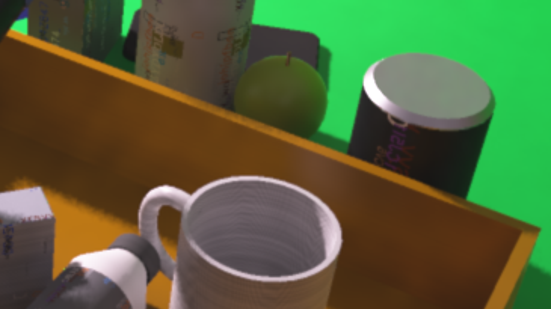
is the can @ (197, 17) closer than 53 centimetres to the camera no
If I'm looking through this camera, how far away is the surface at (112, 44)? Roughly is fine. 89 centimetres
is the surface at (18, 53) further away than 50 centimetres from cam yes
